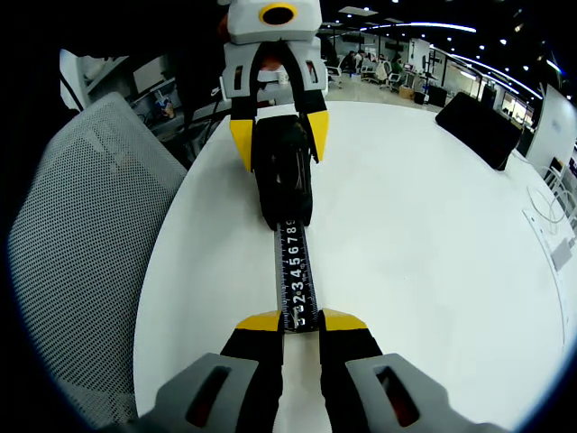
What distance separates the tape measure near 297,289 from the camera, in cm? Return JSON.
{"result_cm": 12.9}
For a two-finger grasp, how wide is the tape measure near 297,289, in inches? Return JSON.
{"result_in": 0.9}
